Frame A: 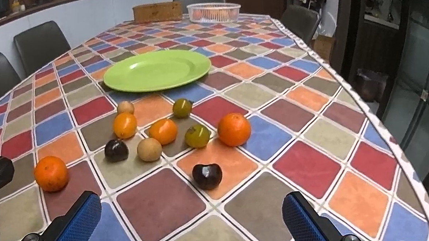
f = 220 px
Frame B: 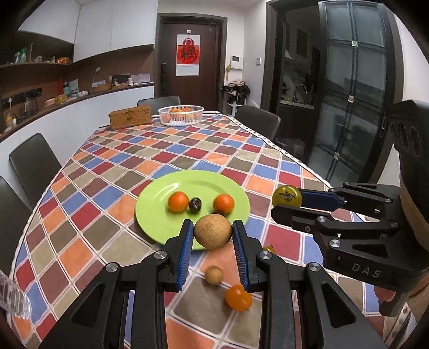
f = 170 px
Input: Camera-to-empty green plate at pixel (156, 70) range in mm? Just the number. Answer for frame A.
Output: 461
